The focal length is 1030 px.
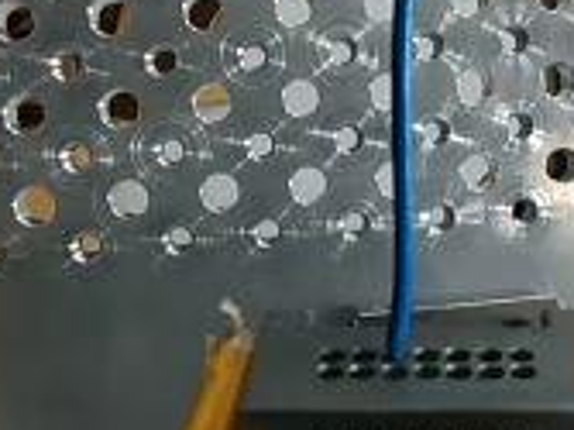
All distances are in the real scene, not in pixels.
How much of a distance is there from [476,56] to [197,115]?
6.5cm

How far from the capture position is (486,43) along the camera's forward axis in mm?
235

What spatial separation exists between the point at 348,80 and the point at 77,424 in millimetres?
99

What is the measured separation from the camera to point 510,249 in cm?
23.9

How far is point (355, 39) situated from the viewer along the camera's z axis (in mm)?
234

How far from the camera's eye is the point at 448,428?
10.2cm

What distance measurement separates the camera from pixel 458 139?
0.777 feet

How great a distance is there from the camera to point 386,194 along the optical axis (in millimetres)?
237

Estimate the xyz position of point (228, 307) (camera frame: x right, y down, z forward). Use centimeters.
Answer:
(-1.3, 2.1, 23.9)

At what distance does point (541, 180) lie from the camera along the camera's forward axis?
0.238 metres

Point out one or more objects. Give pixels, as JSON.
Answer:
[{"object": "dark grey connector", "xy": [427, 397]}]

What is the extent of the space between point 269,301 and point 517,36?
0.084m

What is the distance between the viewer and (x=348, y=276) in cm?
23.9

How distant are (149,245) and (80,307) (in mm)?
20

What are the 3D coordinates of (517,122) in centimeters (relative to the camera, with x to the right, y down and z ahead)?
(5.4, -2.2, 23.7)
